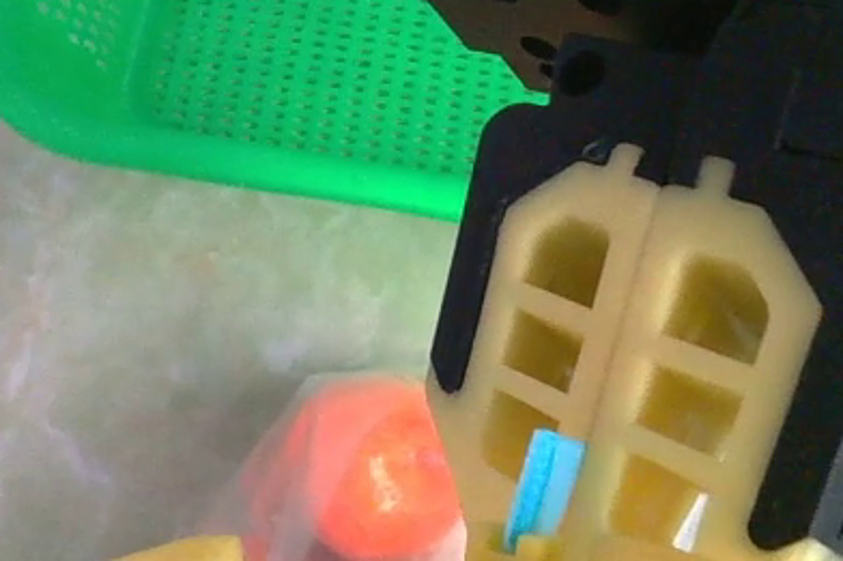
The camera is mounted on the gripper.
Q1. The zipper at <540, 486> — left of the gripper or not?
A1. no

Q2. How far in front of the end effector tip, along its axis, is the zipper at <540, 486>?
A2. 0.005 m

